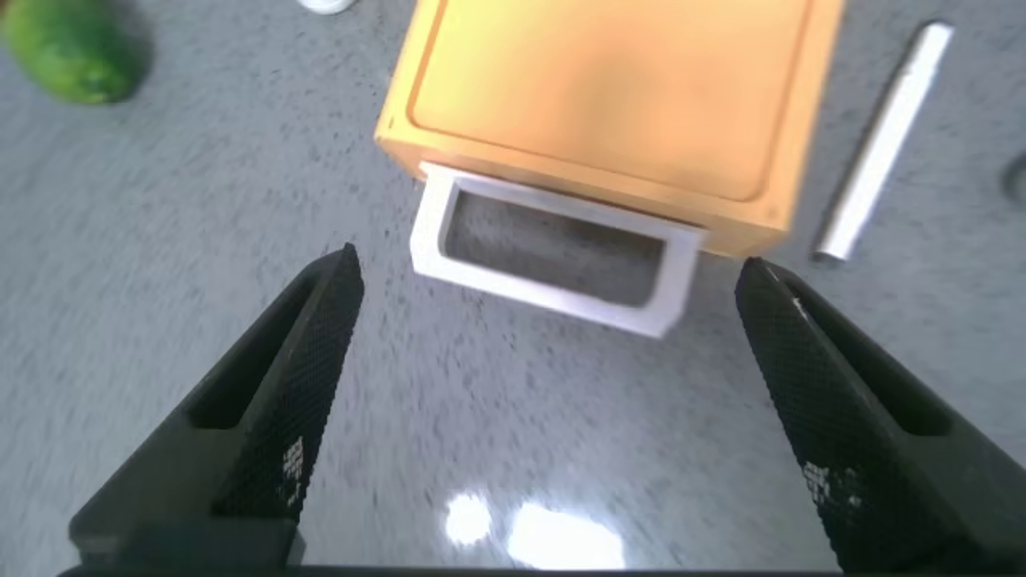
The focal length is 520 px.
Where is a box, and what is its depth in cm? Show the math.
Pixel: (618, 88)
Edges: (407, 36), (810, 134)
Apparent size = √((810 - 407)² + (134 - 36)²) = 415 px
Actual size ≈ 19.3 cm
Distance from the camera = focal length · actual size / apparent size = 520 · 19.3 / 415 = 24.2 cm
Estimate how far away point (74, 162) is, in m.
0.36
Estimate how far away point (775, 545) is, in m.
0.28
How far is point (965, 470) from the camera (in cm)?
6.9
